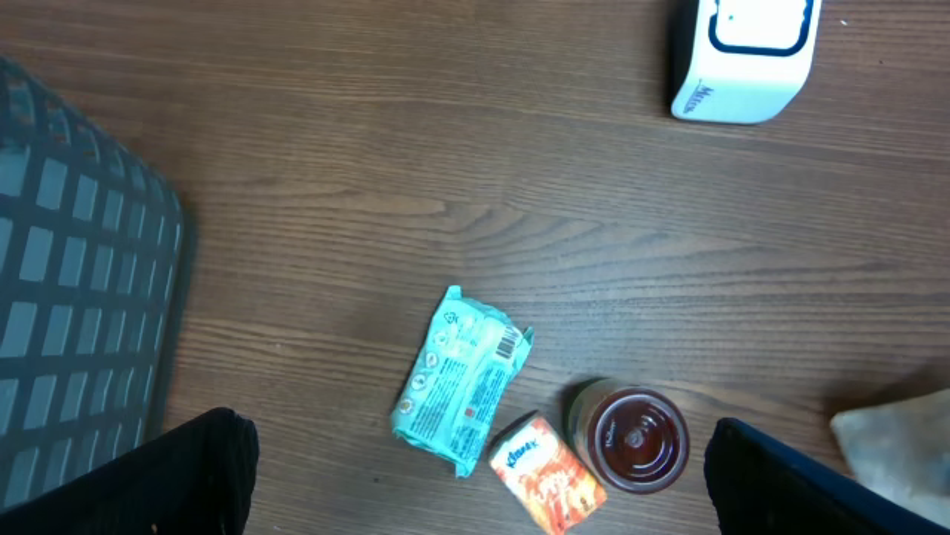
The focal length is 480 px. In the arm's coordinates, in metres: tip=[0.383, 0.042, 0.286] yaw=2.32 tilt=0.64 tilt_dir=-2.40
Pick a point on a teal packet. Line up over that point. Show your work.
Teal packet: at (472, 354)
Spot straight below the gripper: (472, 380)
Offset right in the image ≈ 0.000 m
Offset up in the image ≈ 0.019 m
Image right, in the arm's axes = (cos(yaw), sin(yaw)) = (cos(2.32), sin(2.32)) = (-0.681, 0.732)
Image up, in the arm's axes = (-sin(yaw), cos(yaw)) = (-0.732, -0.681)
Move = offset right · image right + offset up · image up = 0.000 · (-0.681, 0.732) + 0.019 · (-0.732, -0.681) = (-0.014, -0.013) m
Target = tip + move = (0.383, 0.042) + (-0.014, -0.013) = (0.369, 0.029) m
Distance to move = √((-0.014)² + (-0.013)²) = 0.019 m
Lined up already (within 0.02 m)? 0.019 < 0.02, so yes
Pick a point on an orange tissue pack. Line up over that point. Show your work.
Orange tissue pack: at (558, 491)
Spot straight below the gripper: (472, 380)
Offset right in the image ≈ 0.063 m
Offset up in the image ≈ -0.076 m
Image right, in the arm's axes = (cos(yaw), sin(yaw)) = (cos(2.32), sin(2.32)) = (-0.681, 0.732)
Image up, in the arm's axes = (-sin(yaw), cos(yaw)) = (-0.732, -0.681)
Move = offset right · image right + offset up · image up = 0.063 · (-0.681, 0.732) + (-0.076) · (-0.732, -0.681) = (0.013, 0.098) m
Target = tip + move = (0.383, 0.042) + (0.013, 0.098) = (0.396, 0.140) m
Distance to move = √(0.013² + 0.098²) = 0.099 m
Lined up already (within 0.02 m)? 0.099 ≥ 0.02, so no
